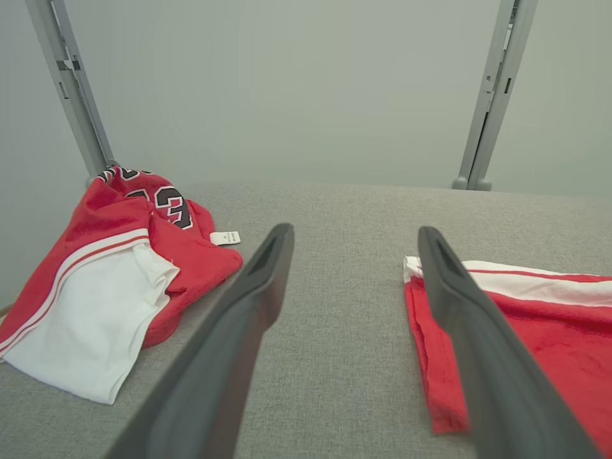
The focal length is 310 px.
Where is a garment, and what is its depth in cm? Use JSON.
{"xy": [132, 263], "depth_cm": 27.3}
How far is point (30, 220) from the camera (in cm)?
57.8
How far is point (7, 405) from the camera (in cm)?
20.8
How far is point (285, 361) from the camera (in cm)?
24.0
